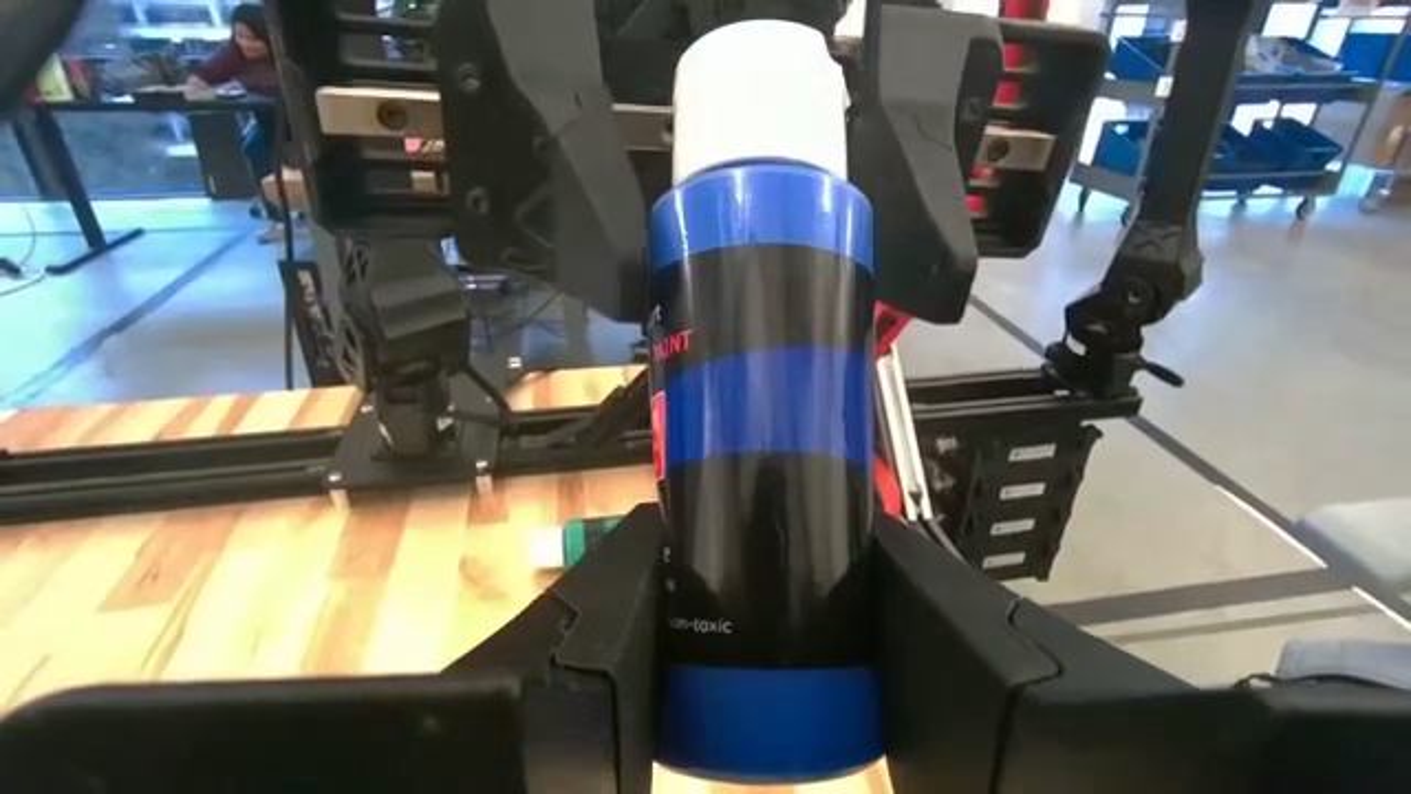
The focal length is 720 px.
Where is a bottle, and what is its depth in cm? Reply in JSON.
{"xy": [761, 219], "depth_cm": 9.1}
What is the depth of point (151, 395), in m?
2.36
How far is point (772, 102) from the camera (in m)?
0.10
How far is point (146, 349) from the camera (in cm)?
267.6
